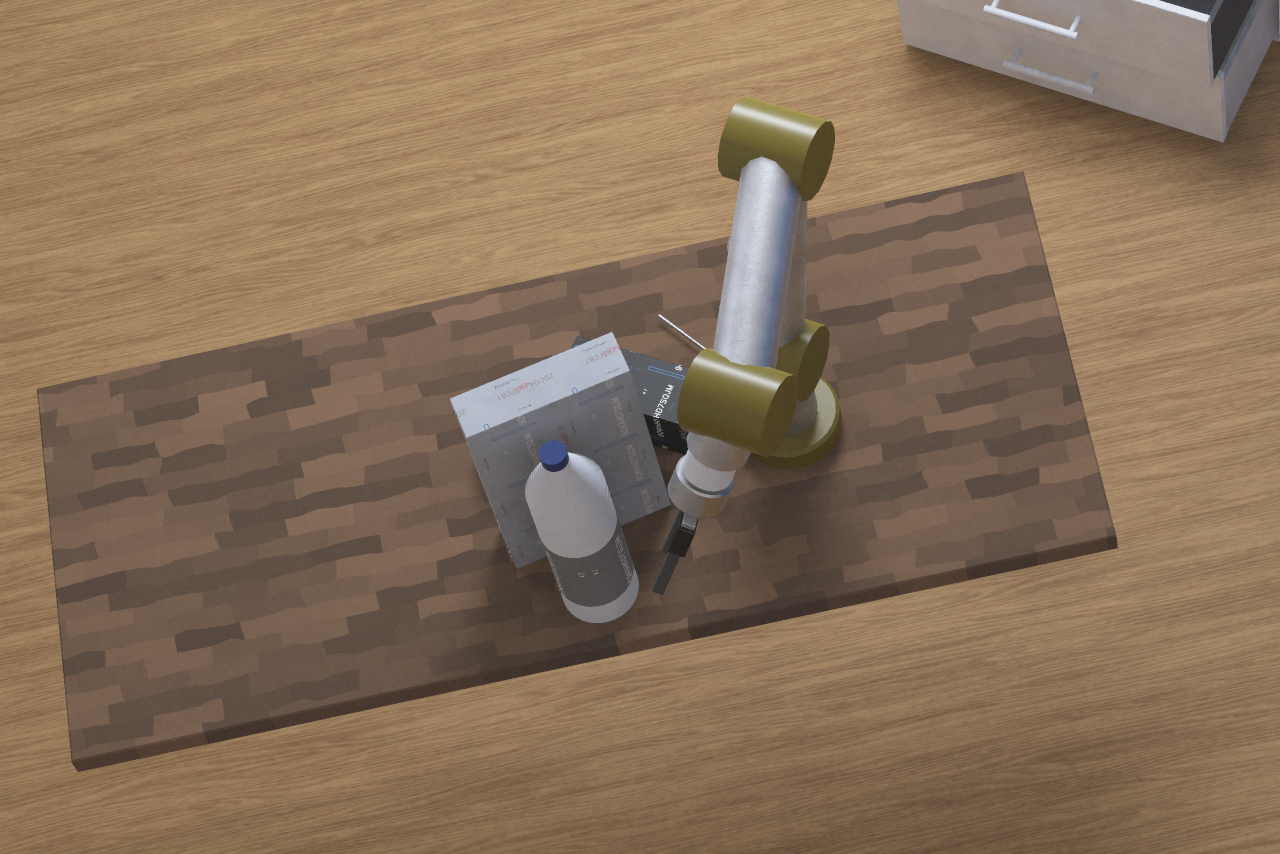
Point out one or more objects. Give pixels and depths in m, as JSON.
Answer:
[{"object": "bottle", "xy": [581, 534], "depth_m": 4.323}]

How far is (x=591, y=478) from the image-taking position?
4296 millimetres

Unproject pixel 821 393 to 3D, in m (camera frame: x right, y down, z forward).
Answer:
(0.206, -0.038, 4.561)

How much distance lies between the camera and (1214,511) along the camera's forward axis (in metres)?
5.18

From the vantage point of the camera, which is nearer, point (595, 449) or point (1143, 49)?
point (595, 449)

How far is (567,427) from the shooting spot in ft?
14.27

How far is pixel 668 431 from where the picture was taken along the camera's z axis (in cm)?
455.3

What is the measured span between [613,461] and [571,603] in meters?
0.17

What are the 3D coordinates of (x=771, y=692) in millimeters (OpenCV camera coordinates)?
(169, 341, 5149)

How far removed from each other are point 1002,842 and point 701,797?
38.8 centimetres

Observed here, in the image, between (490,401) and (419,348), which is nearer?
(490,401)

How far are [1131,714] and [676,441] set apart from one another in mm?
832

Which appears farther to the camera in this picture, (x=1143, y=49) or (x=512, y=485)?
(x=1143, y=49)

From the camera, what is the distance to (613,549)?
4.39m

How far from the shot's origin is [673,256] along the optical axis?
4727 mm

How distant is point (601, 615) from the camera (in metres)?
4.48

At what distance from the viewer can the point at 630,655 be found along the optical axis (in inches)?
205.01

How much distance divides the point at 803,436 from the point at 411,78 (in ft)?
4.57
